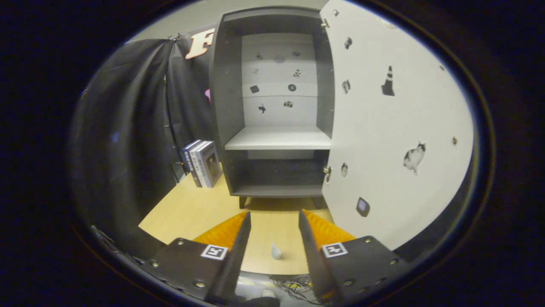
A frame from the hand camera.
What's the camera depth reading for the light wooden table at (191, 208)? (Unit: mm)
Roughly 525 millimeters from the viewpoint.
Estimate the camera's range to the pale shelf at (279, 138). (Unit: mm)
Approximately 457 millimeters.
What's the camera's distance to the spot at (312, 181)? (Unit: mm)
527 millimeters.
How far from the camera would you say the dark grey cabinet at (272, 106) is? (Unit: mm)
597 millimeters, roughly.
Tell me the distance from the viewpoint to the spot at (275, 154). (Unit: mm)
Maybe 724 millimeters.
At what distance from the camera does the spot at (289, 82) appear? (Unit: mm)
Its depth is about 540 millimeters.
